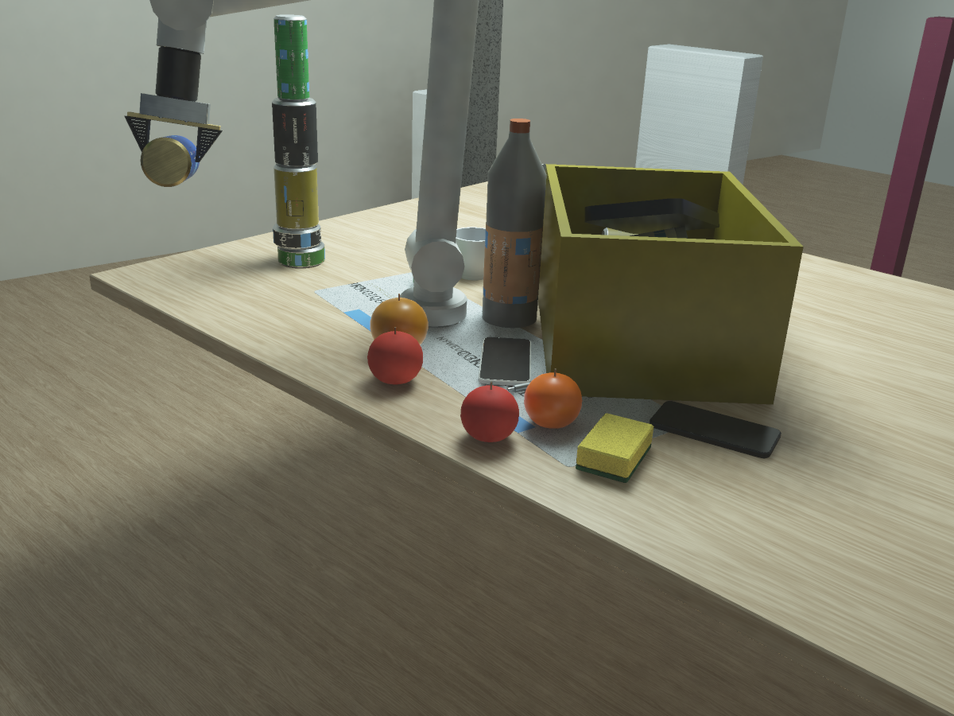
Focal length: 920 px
point-to-point distance the tray at 652,215–pixel 393,319: 0.4 m
point-to-point distance the can at 302,257–the bottle at 513,231: 0.5 m
point-to-point distance pixel 494,399–pixel 347,524: 1.0 m
